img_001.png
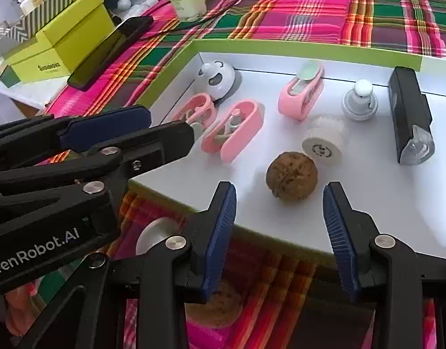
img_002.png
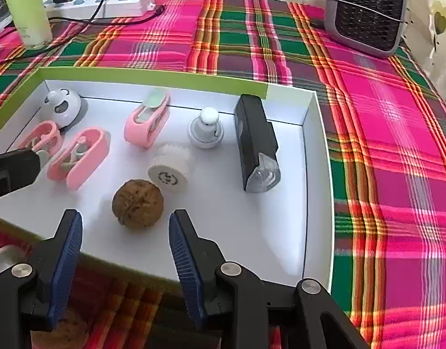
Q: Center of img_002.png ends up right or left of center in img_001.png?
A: right
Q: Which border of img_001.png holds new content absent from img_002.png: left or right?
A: left
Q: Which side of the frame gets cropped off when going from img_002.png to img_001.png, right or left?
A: right
